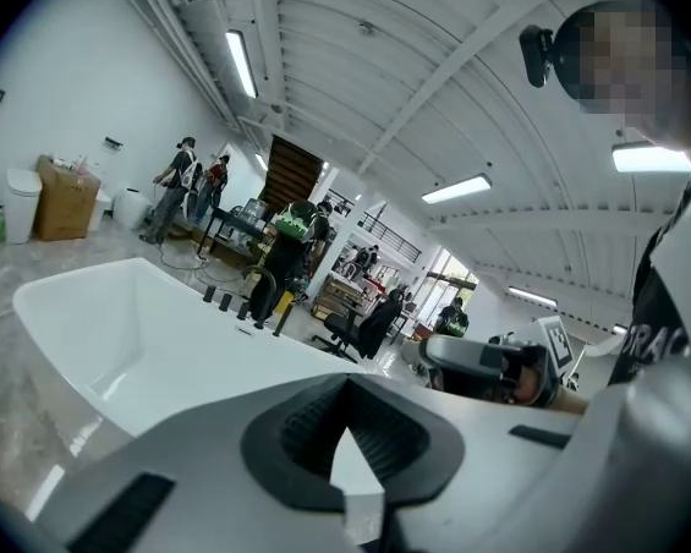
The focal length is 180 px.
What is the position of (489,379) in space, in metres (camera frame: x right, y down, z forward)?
(0.124, 0.088, 0.119)

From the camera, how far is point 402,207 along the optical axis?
10.857 ft

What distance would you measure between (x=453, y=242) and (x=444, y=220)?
2.698ft

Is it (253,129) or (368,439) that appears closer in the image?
(368,439)

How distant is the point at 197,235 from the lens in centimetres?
265.2

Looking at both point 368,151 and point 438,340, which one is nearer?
point 438,340

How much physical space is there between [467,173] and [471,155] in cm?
29.7

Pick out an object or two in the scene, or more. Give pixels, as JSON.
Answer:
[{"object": "tub", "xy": [137, 341]}]

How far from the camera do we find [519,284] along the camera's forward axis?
2994mm

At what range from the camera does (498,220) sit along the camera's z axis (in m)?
2.04

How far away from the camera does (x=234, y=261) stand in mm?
2778

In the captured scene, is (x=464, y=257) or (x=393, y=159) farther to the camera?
(x=464, y=257)

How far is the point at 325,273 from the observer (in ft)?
10.98

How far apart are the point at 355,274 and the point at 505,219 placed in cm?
266.3

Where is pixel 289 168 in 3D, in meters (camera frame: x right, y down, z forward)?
(-1.178, -2.283, 3.492)

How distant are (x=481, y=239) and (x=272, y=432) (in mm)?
3984

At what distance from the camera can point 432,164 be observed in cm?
208.4

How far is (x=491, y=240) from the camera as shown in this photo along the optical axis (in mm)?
2786
